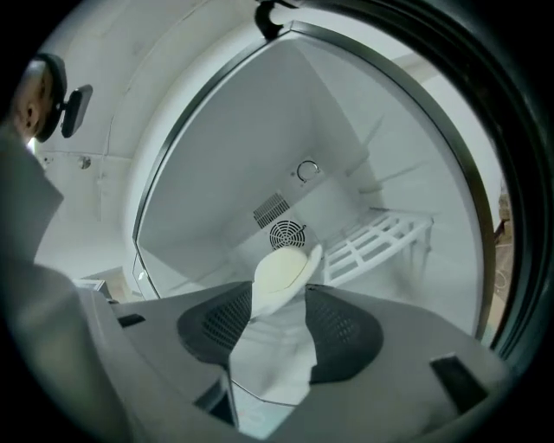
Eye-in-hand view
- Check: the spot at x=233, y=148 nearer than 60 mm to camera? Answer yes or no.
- No.
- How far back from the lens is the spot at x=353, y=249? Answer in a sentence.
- The camera sees the spot at x=353, y=249 at a depth of 134 mm.
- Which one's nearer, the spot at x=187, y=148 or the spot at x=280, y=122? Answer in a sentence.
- Between the spot at x=187, y=148 and the spot at x=280, y=122, the one more in the foreground is the spot at x=187, y=148.
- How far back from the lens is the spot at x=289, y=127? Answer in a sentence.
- From the viewpoint of this photo, the spot at x=289, y=127 is 163 mm away.
